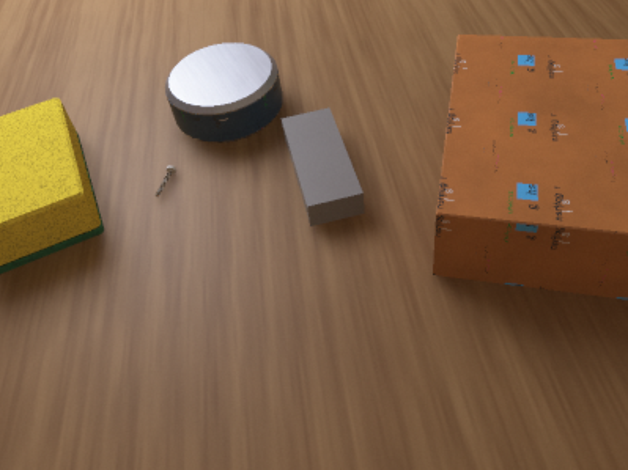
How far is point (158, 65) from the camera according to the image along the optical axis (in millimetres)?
513

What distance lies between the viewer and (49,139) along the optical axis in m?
0.403

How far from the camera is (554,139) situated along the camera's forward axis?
0.332 meters

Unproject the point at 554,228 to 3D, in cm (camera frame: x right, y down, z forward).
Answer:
(11.6, -0.4, 29.7)

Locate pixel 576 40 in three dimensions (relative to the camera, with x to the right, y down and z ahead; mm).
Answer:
(170, -127, 385)

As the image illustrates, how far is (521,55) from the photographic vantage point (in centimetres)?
38.0

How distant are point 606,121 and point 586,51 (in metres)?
0.068

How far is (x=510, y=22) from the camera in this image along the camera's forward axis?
1.628ft

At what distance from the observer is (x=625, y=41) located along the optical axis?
1.241 feet

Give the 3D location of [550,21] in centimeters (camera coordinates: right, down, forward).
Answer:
(19.6, -17.9, 49.2)

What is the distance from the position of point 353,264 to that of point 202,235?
10.0 centimetres

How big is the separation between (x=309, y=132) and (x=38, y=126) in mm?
188

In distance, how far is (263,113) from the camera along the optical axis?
431mm

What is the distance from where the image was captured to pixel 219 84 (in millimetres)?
428

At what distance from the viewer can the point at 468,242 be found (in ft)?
1.050
